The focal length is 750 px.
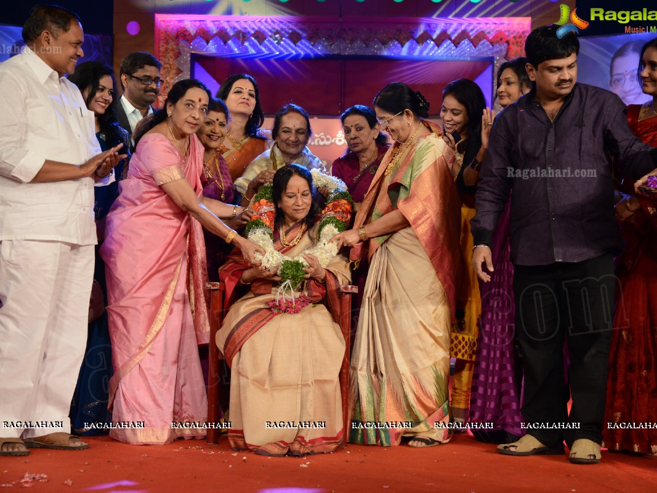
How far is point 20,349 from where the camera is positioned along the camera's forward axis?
343cm

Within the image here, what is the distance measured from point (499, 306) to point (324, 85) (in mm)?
5334

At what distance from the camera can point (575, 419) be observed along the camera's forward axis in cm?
348

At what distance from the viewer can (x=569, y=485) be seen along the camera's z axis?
2993 mm

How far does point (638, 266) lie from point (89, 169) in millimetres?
2778

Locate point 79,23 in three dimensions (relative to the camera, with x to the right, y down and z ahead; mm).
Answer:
(-1224, -1095, 3673)

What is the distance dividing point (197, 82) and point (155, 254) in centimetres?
99

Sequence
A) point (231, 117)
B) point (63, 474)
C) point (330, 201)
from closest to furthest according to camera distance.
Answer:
point (63, 474), point (330, 201), point (231, 117)

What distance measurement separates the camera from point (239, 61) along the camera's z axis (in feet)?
28.4

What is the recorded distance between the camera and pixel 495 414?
3.98 m

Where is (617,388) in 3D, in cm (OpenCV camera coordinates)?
(148, 73, 382)

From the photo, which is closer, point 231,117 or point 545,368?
point 545,368

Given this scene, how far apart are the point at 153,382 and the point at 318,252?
1.10 metres

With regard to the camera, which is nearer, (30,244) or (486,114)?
(30,244)

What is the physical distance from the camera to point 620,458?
11.9 ft

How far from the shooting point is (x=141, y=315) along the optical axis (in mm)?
3925

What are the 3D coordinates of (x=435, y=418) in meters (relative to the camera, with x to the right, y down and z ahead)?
(0.56, 0.90, 3.91)

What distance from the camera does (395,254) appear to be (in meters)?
4.11

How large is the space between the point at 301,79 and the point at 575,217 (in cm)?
582

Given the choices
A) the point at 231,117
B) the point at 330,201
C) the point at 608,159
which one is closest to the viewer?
the point at 608,159

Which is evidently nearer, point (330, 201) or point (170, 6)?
point (330, 201)

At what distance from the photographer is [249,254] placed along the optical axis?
382 centimetres

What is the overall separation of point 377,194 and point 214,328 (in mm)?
1198
